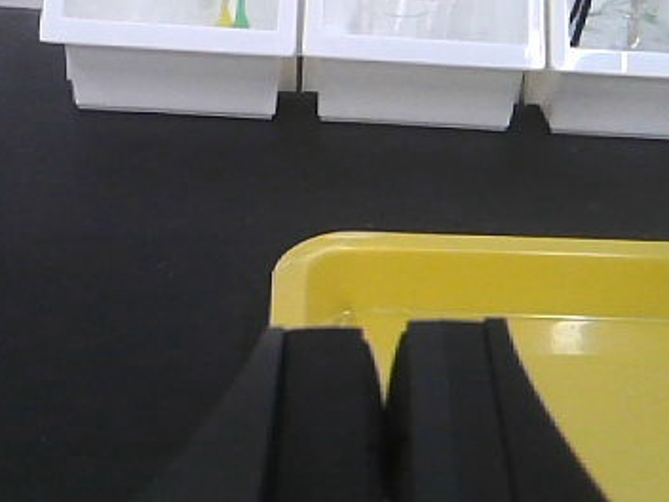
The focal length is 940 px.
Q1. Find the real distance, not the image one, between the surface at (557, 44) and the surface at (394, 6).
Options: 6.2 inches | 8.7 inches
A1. 8.7 inches

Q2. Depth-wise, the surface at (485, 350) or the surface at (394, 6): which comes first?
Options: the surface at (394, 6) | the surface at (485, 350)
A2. the surface at (485, 350)

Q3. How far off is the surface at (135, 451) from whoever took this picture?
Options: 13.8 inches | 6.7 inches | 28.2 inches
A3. 13.8 inches

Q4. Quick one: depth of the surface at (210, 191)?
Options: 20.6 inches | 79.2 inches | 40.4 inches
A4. 20.6 inches

